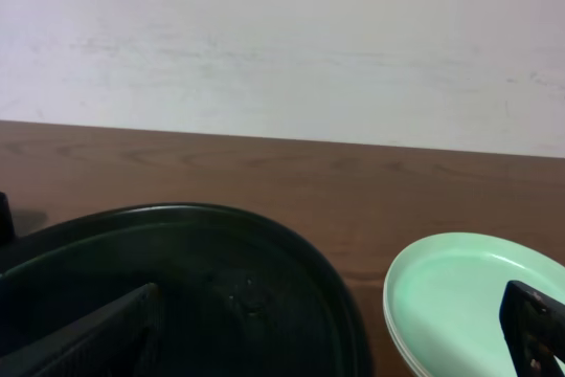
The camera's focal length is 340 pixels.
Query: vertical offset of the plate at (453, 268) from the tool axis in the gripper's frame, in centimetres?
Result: Shift 14.0 centimetres down.
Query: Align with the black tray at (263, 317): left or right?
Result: Left.
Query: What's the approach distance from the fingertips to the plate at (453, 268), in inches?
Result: Something like 7.9 inches.
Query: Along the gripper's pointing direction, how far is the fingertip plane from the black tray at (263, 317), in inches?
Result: Approx. 5.5 inches.
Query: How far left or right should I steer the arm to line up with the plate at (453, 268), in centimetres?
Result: My estimate is 12.4 centimetres right.
